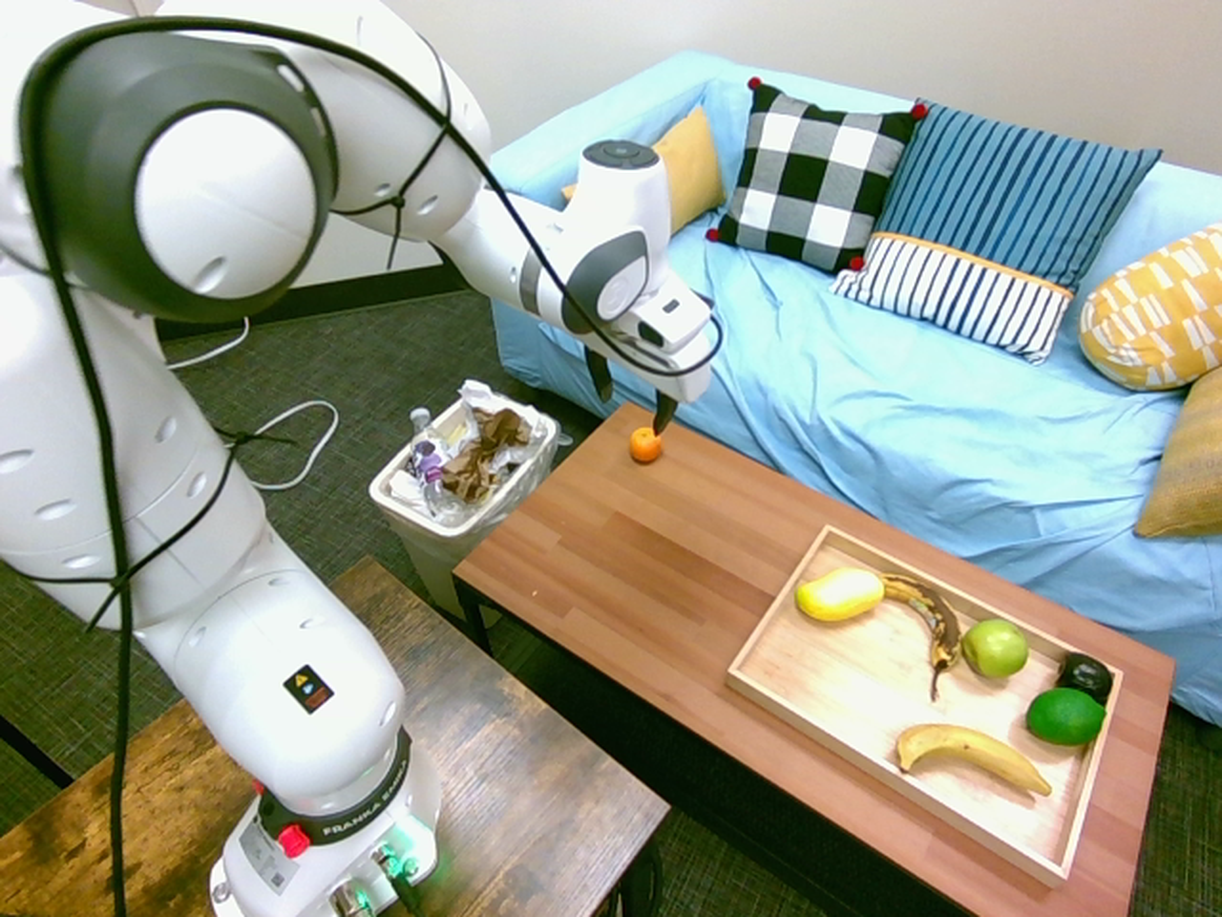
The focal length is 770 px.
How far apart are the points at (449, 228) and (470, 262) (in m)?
0.229
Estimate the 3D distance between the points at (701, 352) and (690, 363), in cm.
1.9
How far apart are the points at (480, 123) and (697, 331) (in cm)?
39.2
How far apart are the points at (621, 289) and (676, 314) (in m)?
0.110
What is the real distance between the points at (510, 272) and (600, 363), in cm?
26.4
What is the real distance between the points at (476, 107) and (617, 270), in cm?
23.2
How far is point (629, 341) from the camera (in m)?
0.851
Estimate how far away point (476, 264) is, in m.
0.705
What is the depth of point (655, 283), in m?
0.772
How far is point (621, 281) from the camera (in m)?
0.681
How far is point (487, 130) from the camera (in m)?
0.466
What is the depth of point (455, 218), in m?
0.473
